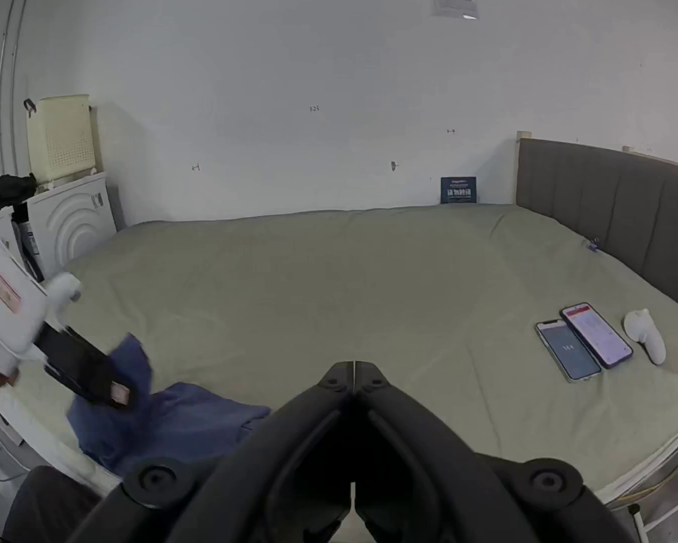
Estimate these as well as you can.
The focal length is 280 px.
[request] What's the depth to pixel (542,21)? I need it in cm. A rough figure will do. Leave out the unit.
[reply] 76
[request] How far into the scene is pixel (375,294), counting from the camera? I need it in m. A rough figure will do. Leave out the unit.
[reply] 0.59
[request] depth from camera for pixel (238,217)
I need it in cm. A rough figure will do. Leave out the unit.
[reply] 136
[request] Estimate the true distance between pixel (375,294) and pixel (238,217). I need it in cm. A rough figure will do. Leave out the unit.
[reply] 101
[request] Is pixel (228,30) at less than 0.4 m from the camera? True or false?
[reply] False.
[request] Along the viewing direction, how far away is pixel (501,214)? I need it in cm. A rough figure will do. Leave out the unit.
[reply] 95
